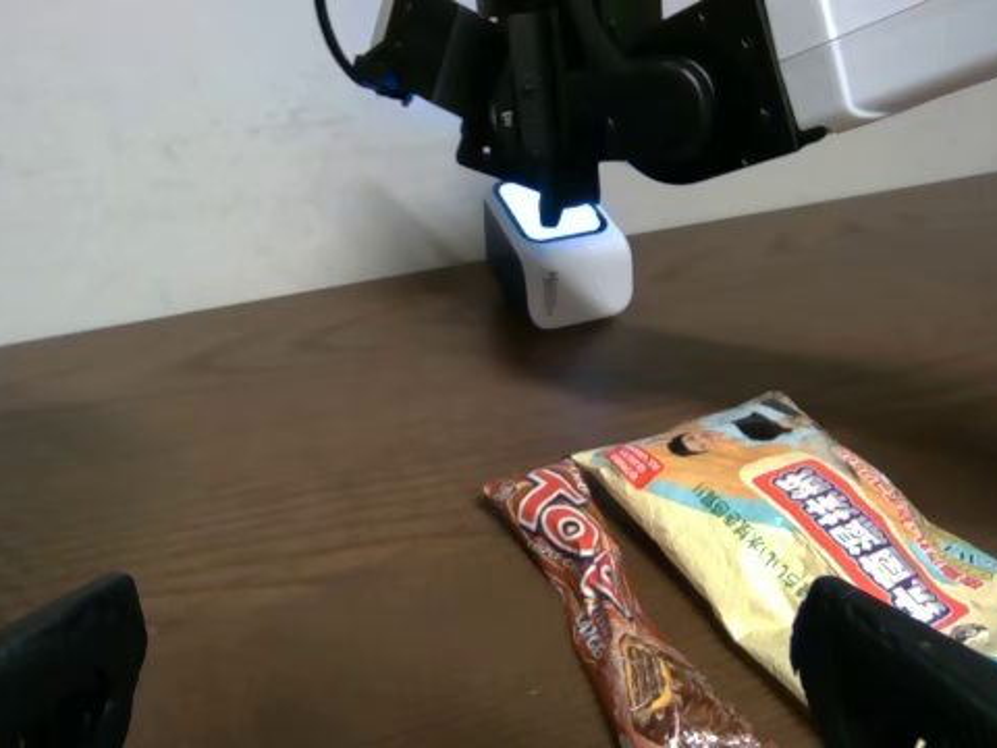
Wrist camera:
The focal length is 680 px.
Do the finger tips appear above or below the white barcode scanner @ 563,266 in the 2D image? The finger tips appear below the white barcode scanner @ 563,266 in the 2D image.
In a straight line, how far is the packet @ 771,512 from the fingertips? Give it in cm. Around 22.9 cm, I'd say.
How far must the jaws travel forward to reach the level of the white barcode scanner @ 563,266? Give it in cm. 40.7 cm ahead.
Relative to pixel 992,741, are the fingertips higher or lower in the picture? The fingertips are higher in the picture.
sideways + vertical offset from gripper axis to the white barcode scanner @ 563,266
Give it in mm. Move 72 mm to the right and 74 mm down.
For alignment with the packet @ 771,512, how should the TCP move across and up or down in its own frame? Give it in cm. The sideways and vertical offset from the gripper's axis to the packet @ 771,512 is 12.9 cm to the right and 10.4 cm down.
